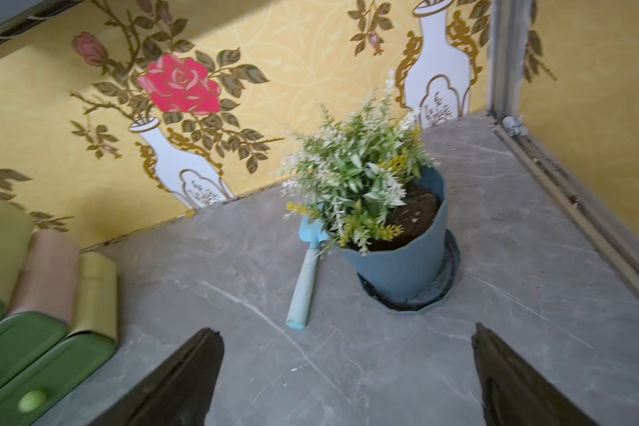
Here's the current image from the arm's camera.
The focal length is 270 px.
| the plant located at (394, 240) left or right of hand | right |
| the light blue garden fork located at (302, 280) left or right of hand | left |
| tool tip to the plant located at (394, 240) along axis (centimetres) | 15 |
| fingertip plane to the light blue garden fork located at (302, 280) (centimetres) | 22 |
